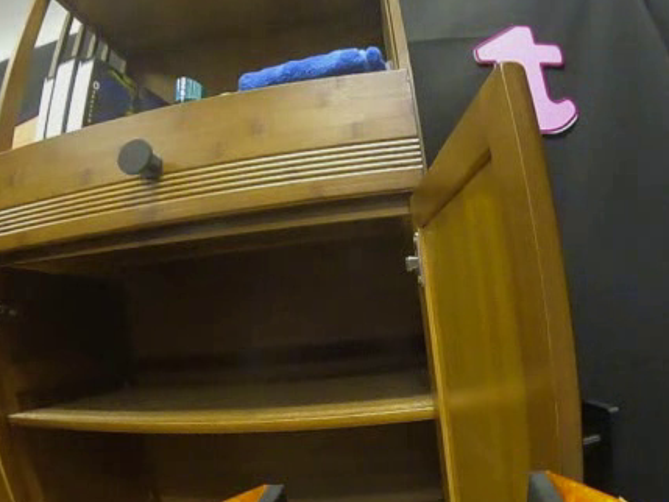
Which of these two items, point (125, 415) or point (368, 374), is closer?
point (125, 415)

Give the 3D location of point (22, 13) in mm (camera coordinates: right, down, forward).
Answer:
(-1160, -979, 1348)

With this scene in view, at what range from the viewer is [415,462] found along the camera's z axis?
2.555 ft

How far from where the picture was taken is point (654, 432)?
0.808m

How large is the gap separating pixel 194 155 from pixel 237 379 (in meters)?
0.464

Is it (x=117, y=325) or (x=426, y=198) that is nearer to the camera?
(x=426, y=198)

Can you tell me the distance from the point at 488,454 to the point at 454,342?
4.42 inches

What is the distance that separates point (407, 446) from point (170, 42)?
3.412 ft

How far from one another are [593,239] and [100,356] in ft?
3.178

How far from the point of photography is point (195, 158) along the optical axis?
51.9cm

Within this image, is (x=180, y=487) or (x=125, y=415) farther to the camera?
(x=180, y=487)

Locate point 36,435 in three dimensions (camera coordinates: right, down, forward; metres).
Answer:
(-0.437, 0.288, 0.576)

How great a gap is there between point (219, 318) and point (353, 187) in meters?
0.501

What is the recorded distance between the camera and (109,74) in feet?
2.295

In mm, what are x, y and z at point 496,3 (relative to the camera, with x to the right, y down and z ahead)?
(376, -696, 1036)

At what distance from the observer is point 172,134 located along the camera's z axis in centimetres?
53.0

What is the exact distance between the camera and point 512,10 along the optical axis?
102.7 cm

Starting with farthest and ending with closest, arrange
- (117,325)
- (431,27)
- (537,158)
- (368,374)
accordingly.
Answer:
(431,27)
(117,325)
(368,374)
(537,158)

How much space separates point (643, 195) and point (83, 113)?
1049 millimetres

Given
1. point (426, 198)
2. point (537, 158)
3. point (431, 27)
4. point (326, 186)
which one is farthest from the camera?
point (431, 27)

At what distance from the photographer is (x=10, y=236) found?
52.6 cm

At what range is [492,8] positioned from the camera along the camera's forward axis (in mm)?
1034

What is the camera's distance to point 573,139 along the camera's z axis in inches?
37.33
